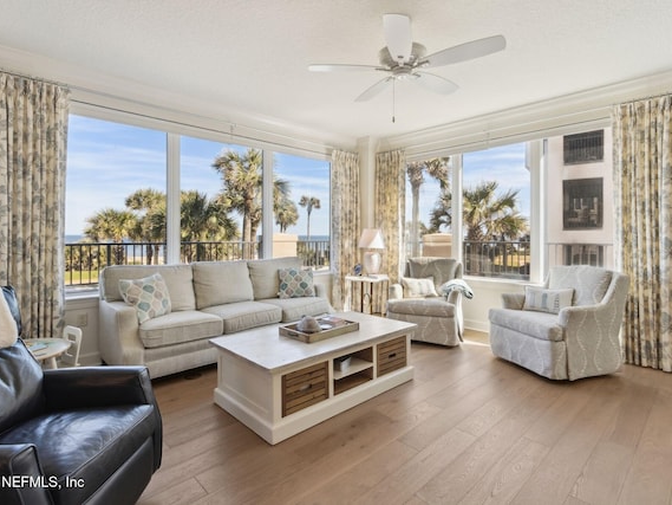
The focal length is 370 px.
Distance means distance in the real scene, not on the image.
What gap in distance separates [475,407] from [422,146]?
365 cm

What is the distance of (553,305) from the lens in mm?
3463

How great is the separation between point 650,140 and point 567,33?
1.49 metres

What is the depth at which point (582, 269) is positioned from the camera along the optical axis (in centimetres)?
350

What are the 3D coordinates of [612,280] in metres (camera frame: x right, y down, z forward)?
(2.36, 0.24, 3.15)

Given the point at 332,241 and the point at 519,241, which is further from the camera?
the point at 332,241

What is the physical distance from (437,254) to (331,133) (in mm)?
2299

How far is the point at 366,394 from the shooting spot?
2.61 m

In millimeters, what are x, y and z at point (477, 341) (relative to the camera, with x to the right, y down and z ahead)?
(1617, 1010, 4190)

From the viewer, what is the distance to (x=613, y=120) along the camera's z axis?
11.5 ft

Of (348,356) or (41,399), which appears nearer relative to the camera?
(41,399)

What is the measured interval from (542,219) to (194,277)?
3.91 m

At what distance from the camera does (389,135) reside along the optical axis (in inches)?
213

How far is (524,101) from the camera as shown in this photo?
13.0 feet

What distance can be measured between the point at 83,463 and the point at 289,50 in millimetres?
2844

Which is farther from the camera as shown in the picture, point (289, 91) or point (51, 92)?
point (289, 91)

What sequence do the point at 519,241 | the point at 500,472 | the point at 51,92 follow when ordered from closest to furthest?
1. the point at 500,472
2. the point at 51,92
3. the point at 519,241

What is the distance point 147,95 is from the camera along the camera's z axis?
3.61 metres

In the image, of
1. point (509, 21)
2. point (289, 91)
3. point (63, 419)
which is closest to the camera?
point (63, 419)

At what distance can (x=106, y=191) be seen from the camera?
359 centimetres

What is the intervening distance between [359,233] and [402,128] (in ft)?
5.31

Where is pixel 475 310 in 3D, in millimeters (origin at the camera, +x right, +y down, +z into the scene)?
(1780, 738, 4688)

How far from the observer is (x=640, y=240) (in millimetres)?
3362
